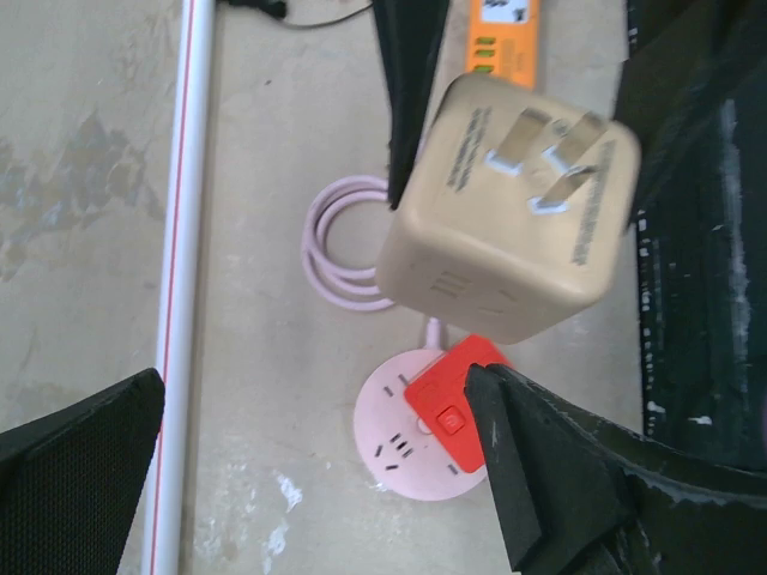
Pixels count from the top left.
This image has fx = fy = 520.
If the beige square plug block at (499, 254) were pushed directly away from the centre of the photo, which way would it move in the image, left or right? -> right
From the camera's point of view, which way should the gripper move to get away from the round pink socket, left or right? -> left
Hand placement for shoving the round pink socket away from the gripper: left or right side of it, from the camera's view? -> left
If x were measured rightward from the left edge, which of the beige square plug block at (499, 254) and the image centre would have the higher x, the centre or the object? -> the object
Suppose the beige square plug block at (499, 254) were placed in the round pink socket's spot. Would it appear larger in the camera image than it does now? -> no
